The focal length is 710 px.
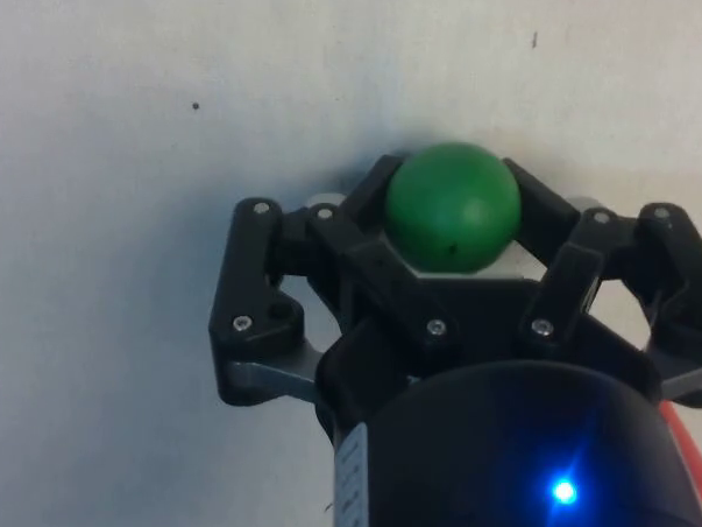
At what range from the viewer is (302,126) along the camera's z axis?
9.80 inches

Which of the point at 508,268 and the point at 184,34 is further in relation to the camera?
the point at 508,268

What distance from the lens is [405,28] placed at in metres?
0.232

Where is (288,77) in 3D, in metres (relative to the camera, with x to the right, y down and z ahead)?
(-0.021, -0.062, 0.239)

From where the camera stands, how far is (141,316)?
293mm

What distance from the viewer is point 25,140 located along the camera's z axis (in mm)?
247

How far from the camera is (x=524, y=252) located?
0.973 ft

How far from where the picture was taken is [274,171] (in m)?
0.258

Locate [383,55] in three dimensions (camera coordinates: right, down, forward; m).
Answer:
(0.011, -0.069, 0.236)

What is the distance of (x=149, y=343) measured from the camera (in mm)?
301

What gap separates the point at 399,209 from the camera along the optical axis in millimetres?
216

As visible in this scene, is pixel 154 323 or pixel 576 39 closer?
pixel 576 39

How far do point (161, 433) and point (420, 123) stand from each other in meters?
0.190

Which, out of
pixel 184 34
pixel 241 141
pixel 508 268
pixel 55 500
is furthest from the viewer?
pixel 55 500

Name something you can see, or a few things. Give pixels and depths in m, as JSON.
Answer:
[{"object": "ball", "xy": [453, 208], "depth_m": 0.207}]

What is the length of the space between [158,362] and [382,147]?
13.7cm

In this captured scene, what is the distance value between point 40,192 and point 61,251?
0.025m

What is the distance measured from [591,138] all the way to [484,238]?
78 millimetres
